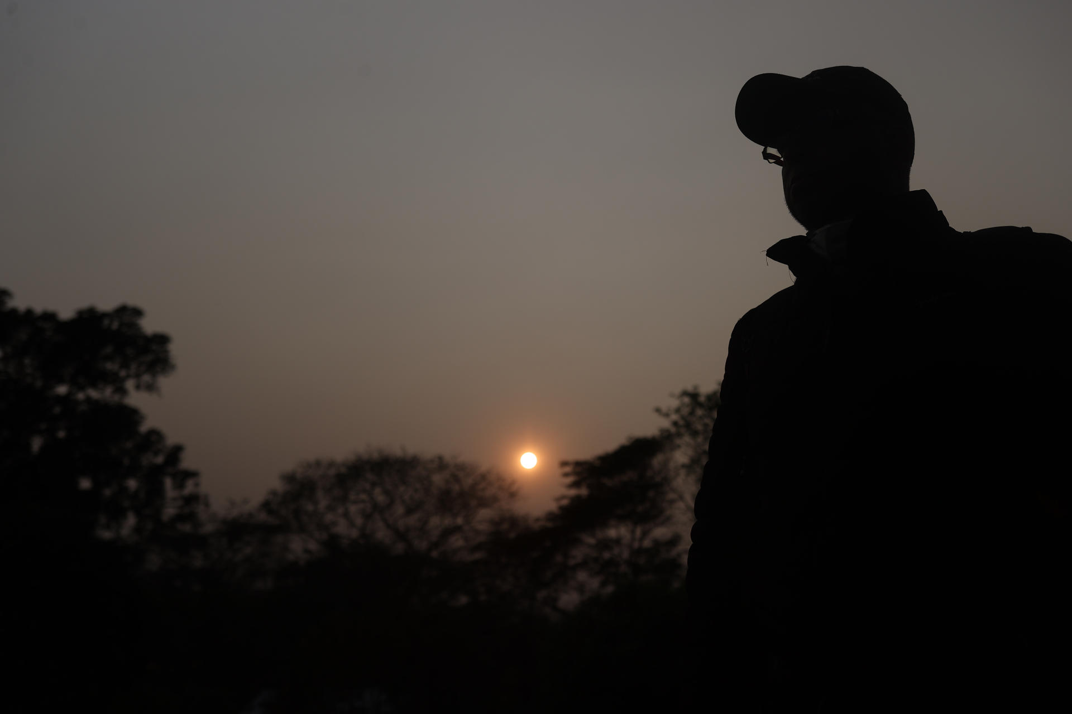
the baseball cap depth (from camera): 146 centimeters
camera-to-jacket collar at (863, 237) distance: 122 centimeters
